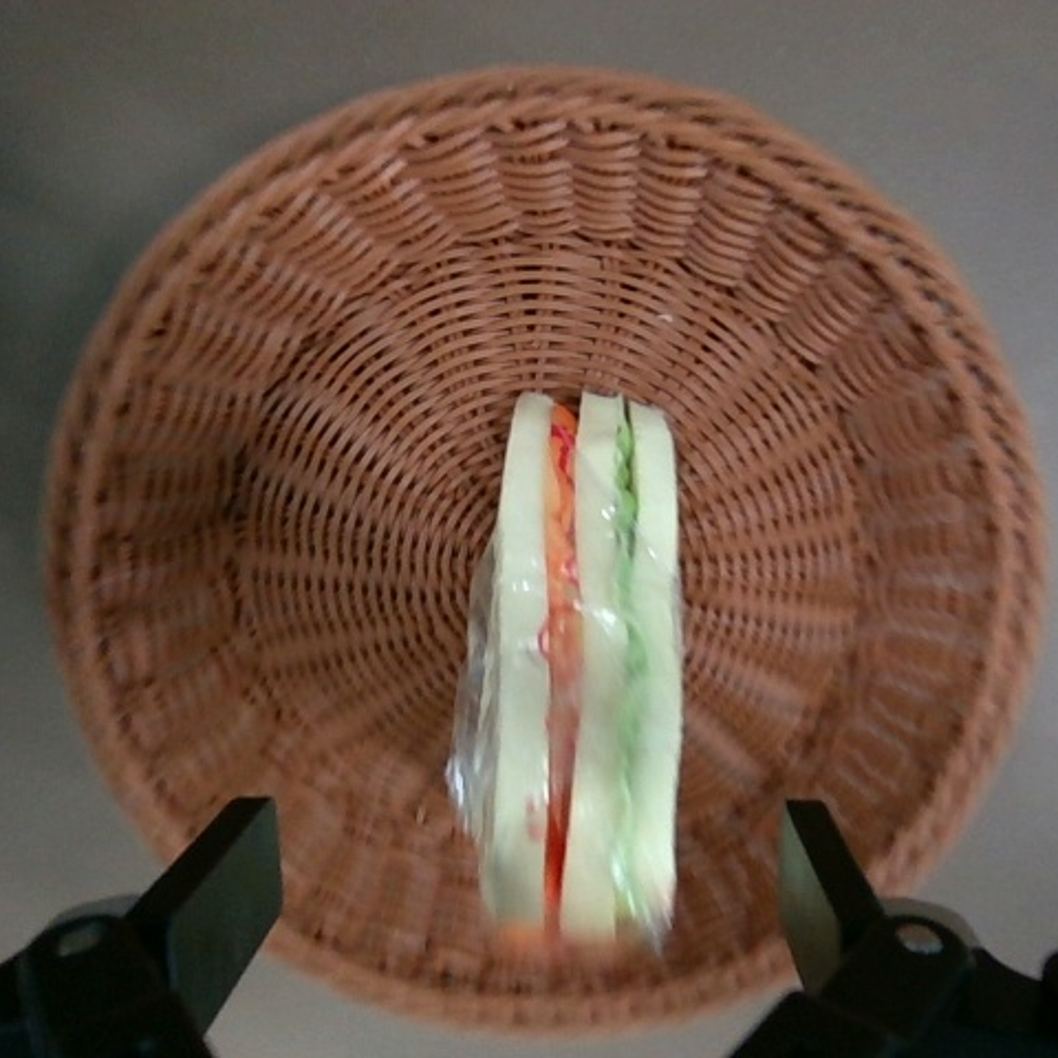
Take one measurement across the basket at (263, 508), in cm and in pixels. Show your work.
Real size ≈ 29.0 cm
Edge pixels: (58, 641), (1033, 460)
Size in pixels = sqrt((1033 - 58)^2 + (641 - 460)^2) = 992 px
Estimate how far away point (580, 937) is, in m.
0.220
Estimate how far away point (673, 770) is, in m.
0.224
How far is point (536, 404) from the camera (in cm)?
26.3
